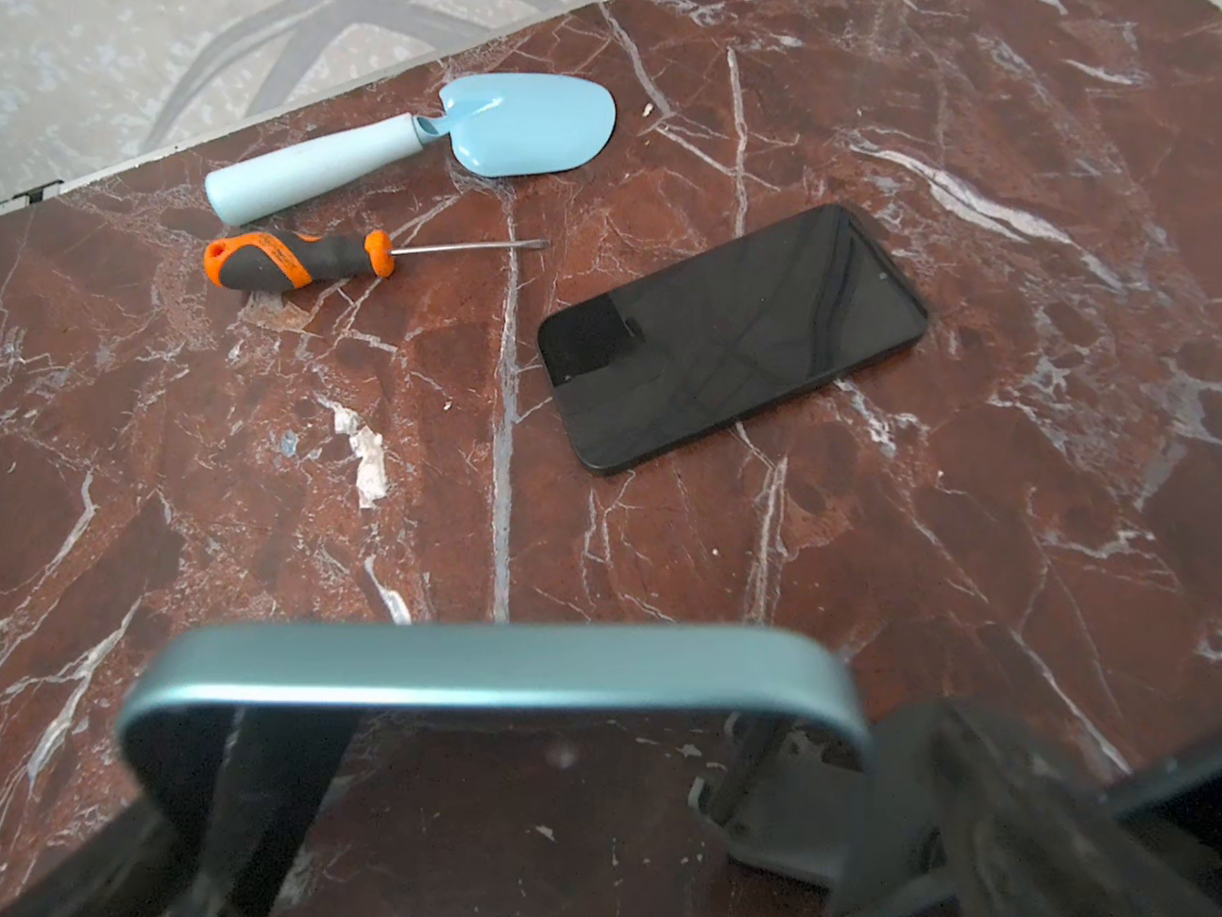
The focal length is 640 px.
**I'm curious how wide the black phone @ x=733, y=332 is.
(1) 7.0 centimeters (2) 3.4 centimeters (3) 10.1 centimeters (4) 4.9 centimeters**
1

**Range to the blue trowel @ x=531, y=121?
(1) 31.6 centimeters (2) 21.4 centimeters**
1

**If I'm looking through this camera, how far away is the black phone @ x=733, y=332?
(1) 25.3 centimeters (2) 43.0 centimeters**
1

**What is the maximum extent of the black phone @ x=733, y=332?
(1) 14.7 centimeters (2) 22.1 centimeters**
1

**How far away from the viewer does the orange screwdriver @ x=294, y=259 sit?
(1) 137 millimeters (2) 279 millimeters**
2

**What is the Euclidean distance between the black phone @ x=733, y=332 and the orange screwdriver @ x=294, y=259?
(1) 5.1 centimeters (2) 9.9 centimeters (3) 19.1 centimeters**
3

